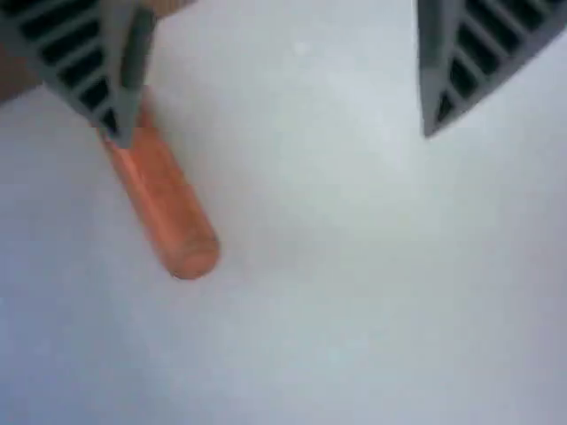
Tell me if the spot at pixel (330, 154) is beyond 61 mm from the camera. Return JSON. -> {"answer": true}
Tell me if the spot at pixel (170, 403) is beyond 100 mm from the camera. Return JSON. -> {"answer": true}
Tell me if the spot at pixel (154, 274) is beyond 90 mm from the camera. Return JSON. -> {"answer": true}
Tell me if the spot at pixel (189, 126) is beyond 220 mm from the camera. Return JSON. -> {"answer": false}
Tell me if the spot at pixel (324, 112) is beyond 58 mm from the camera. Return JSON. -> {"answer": true}
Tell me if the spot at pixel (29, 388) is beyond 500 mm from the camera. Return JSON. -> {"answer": false}
